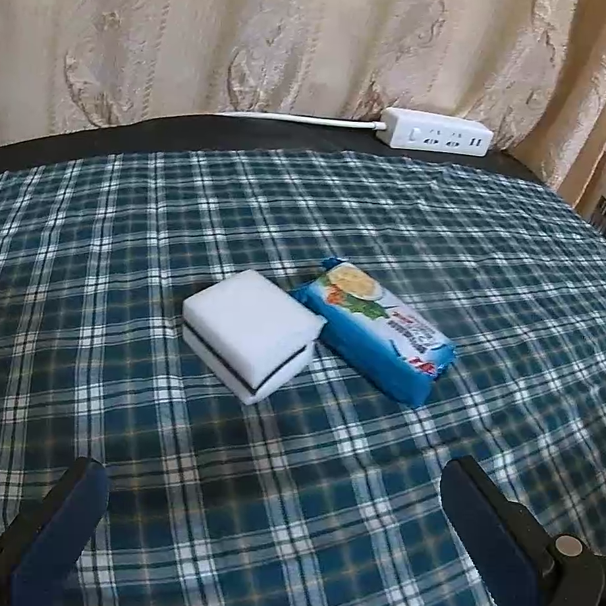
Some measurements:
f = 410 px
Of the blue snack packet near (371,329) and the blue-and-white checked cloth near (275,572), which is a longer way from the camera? blue snack packet
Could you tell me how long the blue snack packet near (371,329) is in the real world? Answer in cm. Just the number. 7.9
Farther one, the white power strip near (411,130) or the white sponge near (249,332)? white power strip
